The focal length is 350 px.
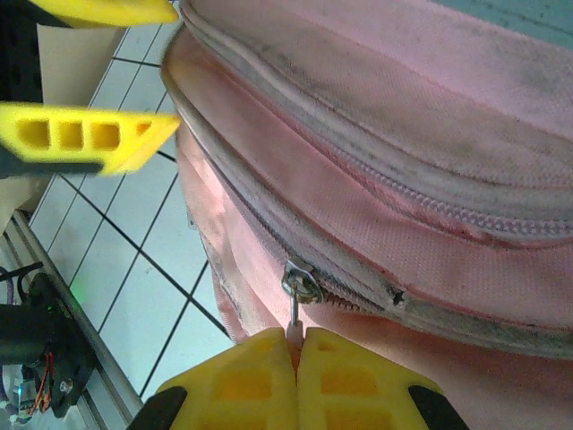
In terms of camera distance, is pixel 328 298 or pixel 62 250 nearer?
pixel 328 298

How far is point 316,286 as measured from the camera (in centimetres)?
8.6

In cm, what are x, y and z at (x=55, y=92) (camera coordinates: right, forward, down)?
(-38.7, 58.6, -21.1)

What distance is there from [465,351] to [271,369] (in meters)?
0.05

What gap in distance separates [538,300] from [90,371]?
1.307 ft

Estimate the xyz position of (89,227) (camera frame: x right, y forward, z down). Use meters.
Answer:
(-0.247, 0.442, 0.010)

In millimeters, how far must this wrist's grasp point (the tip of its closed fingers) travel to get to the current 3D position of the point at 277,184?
45

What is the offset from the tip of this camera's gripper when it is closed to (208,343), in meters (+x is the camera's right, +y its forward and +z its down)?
(-0.064, 0.185, 0.064)

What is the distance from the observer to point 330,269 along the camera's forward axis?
8.6 cm

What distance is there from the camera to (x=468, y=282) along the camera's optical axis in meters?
0.08

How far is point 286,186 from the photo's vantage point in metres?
0.10

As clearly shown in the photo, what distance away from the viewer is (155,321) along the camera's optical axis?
322 millimetres

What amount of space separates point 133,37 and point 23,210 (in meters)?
0.36

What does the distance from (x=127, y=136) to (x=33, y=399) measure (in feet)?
1.30

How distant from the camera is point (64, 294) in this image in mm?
430

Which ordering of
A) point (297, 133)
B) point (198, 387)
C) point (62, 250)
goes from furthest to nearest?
point (62, 250) > point (297, 133) > point (198, 387)

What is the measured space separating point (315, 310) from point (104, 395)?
332 millimetres

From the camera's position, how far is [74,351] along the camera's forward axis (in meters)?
0.37

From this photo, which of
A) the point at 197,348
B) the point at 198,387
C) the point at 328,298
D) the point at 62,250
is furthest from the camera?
the point at 62,250

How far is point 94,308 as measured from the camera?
0.39m

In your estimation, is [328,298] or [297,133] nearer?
[328,298]

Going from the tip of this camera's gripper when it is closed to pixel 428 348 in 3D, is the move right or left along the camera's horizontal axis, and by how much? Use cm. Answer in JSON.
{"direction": "right", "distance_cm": 3.2}

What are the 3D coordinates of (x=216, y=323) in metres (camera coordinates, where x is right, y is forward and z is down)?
(-0.055, 0.280, 0.083)

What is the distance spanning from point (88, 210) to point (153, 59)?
21.8cm

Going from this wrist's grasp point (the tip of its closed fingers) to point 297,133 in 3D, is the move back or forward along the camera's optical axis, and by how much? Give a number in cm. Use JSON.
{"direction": "forward", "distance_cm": 1.9}

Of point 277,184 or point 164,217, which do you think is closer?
point 277,184

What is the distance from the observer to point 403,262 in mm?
84
